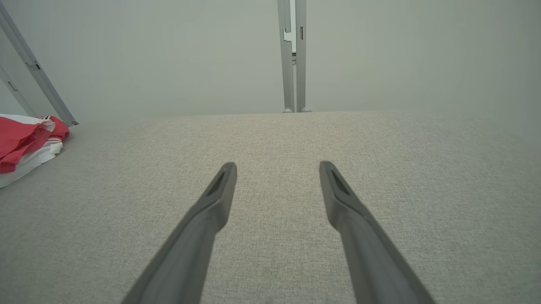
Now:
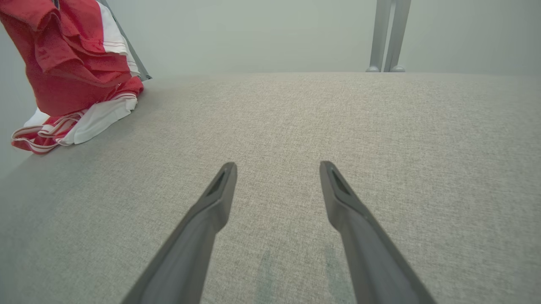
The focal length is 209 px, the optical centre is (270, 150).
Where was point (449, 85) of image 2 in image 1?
[322, 119]
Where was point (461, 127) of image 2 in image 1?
[321, 146]
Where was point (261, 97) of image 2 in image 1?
[185, 135]
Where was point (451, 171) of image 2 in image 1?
[310, 174]
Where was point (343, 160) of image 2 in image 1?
[242, 175]
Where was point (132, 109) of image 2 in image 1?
[56, 153]
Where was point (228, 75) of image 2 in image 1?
[157, 119]
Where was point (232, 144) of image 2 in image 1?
[155, 173]
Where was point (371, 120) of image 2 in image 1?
[265, 146]
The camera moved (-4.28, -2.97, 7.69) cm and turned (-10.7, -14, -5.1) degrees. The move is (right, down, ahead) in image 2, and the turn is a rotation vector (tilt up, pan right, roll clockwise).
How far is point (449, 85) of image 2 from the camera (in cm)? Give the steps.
Same point in image 1: (322, 119)
Lens distortion: too large to triangulate
Estimated depth ≈ 28.2 cm
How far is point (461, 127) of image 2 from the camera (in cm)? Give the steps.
Same point in image 1: (321, 146)
Lens distortion: too large to triangulate
Estimated depth ≈ 21.3 cm
